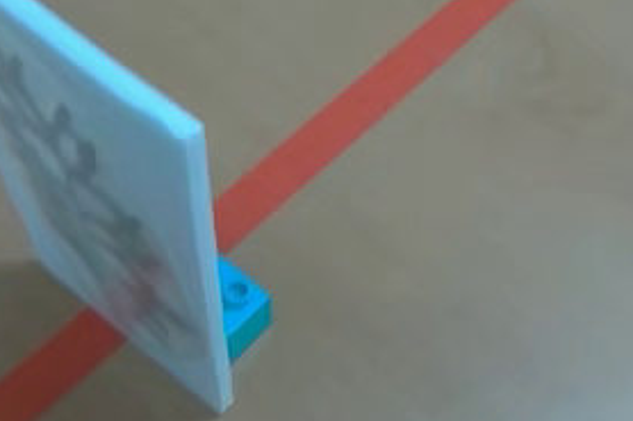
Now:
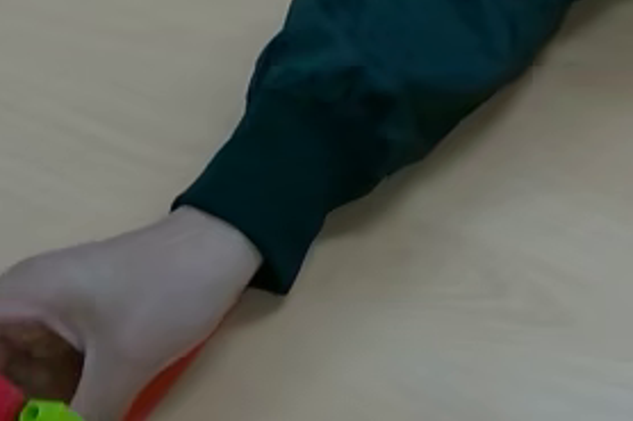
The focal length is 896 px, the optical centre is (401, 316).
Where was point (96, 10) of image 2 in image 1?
out of view
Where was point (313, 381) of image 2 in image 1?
[461, 236]
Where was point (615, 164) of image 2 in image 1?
out of view
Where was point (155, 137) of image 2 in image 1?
out of view
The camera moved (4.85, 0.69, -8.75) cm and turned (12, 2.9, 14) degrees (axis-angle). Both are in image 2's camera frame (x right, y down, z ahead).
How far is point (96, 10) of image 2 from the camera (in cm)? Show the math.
In image 1: out of view, so can't triangulate
Estimated depth ≈ 62.2 cm
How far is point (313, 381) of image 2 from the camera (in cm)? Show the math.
In image 1: (461, 236)
Lens distortion: small
Without the rotation = (461, 236) rotated by (-12, -2.9, -14) degrees = (418, 416)
Shift in x = 418 − 313 = 105 px
Pixels from centre = 418 − 401 = 17 px
Depth = (focal length × move right − pixels from centre × move ahead) / shift = (896 × 4.85 − 17 × (-8.75)) / 105 = (4345.6 − (-148.75)) / 105 = 4494.35 / 105 = 42.8 cm
